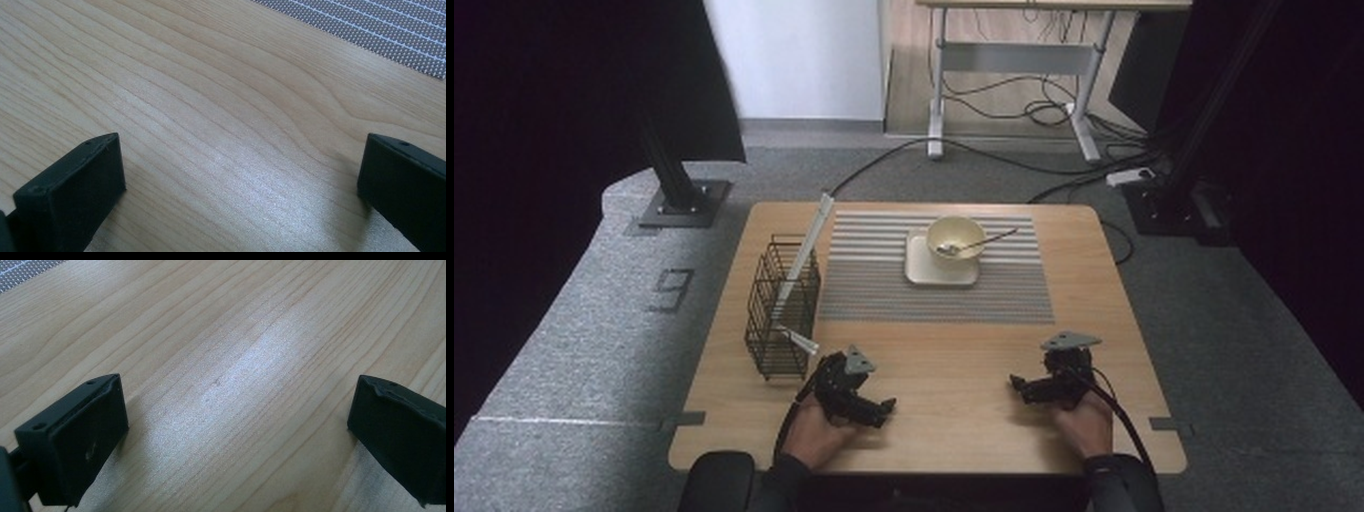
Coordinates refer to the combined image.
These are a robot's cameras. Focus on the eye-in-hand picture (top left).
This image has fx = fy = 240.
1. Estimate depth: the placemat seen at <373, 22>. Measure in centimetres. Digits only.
13.9
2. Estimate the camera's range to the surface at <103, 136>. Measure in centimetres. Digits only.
7.9
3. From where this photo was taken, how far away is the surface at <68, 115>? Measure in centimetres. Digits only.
11.0
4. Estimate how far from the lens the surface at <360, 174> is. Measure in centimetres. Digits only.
8.8
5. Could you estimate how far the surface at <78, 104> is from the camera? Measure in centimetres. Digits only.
11.2
